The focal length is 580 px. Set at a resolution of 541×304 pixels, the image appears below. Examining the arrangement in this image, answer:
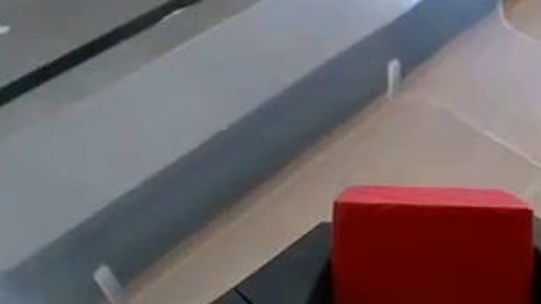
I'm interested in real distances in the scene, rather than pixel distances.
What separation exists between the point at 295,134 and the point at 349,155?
25mm

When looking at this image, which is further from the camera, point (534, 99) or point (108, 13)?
point (108, 13)

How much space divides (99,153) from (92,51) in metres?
1.559

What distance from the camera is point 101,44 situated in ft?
5.449

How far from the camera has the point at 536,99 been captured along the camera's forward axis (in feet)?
0.849

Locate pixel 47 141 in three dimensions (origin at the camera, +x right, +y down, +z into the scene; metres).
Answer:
(-0.056, -0.003, 0.156)

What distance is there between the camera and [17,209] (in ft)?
0.506

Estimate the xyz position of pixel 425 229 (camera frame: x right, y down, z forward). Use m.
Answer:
(0.021, 0.011, 0.079)

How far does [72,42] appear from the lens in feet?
5.490

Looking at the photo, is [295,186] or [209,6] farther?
[209,6]

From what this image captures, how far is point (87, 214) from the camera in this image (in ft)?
0.583

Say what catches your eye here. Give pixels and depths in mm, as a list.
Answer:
- red block (432, 297): 79 mm

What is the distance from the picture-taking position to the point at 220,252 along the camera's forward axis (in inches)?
8.68

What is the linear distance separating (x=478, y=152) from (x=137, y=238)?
5.58 inches

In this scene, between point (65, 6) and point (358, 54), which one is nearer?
point (358, 54)

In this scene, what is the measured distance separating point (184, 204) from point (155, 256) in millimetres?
21

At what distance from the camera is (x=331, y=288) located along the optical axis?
0.084 metres

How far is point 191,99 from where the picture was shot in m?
0.187
